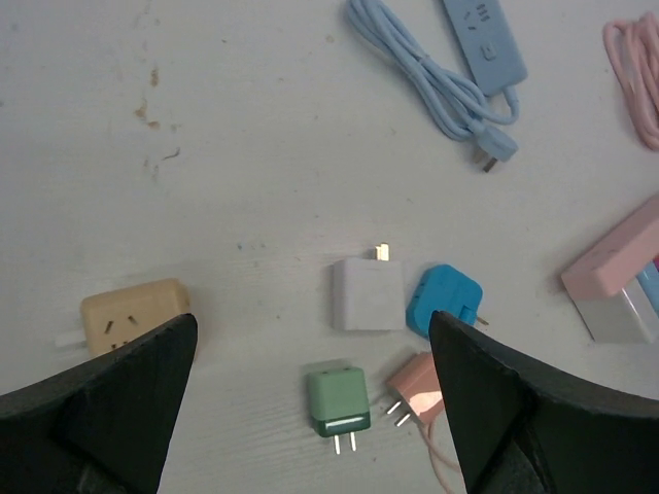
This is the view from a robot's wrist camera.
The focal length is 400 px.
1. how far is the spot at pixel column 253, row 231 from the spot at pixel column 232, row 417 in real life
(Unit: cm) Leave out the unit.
14.3
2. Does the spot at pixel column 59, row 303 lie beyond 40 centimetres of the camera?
No.
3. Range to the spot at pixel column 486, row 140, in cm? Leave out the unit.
36.7
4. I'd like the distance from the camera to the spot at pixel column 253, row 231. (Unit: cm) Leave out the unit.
32.5
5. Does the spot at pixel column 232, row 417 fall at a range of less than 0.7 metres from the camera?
Yes.
